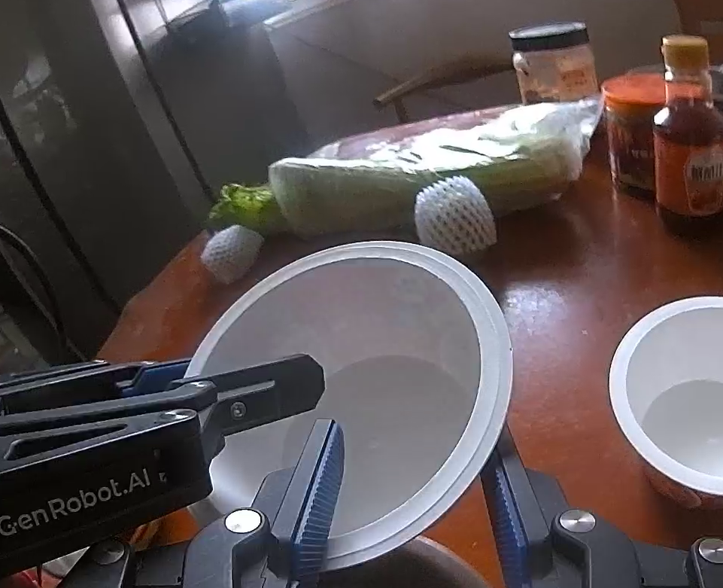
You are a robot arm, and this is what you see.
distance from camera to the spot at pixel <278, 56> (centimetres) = 132.1
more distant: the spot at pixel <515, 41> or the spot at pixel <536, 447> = spot at pixel <515, 41>
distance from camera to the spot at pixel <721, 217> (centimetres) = 28.2
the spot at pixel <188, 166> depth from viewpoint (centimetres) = 95.0
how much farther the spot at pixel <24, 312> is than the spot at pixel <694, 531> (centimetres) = 128.7
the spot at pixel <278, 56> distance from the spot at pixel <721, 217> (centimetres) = 136.2
